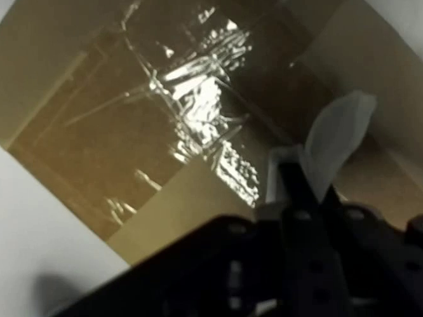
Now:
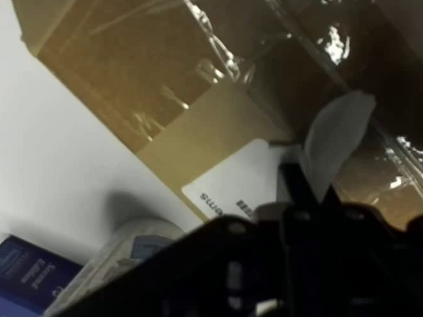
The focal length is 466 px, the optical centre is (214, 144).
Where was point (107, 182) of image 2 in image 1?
[36, 263]
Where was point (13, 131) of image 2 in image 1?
out of view
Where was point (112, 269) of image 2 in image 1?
out of view
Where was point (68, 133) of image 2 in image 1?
out of view
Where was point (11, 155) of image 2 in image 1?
out of view
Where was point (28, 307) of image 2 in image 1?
out of view
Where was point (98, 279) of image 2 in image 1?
out of view
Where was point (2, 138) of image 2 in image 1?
out of view
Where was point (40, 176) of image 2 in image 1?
out of view
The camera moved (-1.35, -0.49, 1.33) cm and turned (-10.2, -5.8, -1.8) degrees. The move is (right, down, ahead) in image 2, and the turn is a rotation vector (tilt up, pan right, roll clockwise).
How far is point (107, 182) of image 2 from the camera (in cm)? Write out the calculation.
Match in image 1: (36, 263)
Lens distortion: small
With the camera's turn undone = (36, 263) rotated by (10.2, 5.8, 1.8) degrees = (90, 171)
Disparity in x = 90 - 107 = -17 px
Pixels from centre = 90 - 214 = -124 px
Depth = (focal length * move right - pixels from centre * move ahead) / disparity = (466 * (-1.35) - (-124) * 1.33) / (-17) = (-629.1 - (-164.92)) / (-17) = -464.18 / (-17) = 27.3 cm
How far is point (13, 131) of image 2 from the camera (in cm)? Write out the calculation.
Match in image 1: out of view, so can't triangulate
Estimated depth ≈ 27.2 cm
